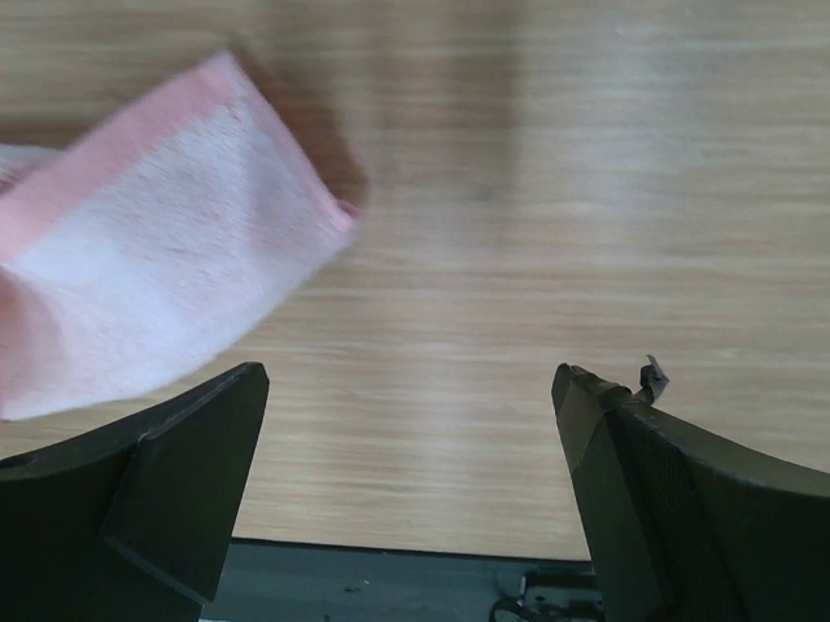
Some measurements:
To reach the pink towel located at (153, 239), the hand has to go left.
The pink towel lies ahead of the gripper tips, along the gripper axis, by five centimetres.
